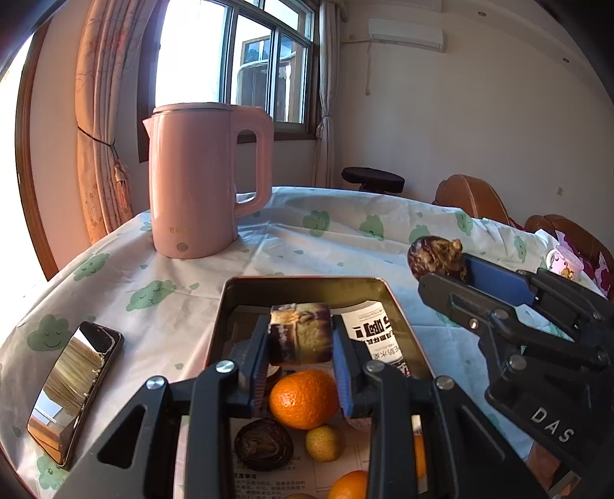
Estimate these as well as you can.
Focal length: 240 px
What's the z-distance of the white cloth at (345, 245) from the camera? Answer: roughly 35.0 cm
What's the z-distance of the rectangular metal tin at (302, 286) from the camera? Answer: roughly 21.8 cm
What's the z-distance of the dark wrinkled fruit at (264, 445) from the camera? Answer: roughly 10.3 cm
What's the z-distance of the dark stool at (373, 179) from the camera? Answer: roughly 186.3 cm
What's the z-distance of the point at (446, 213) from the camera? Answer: roughly 39.4 cm
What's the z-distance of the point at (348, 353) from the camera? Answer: roughly 8.6 cm
